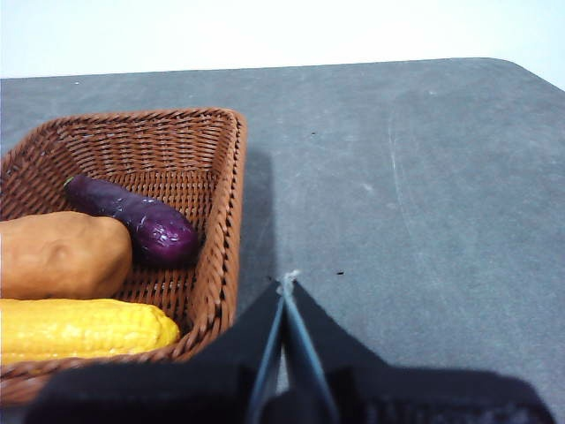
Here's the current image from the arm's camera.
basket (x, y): <225, 202>
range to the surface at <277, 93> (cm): 60.3
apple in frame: 0
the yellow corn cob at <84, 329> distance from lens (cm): 19.7
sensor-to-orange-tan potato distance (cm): 22.2
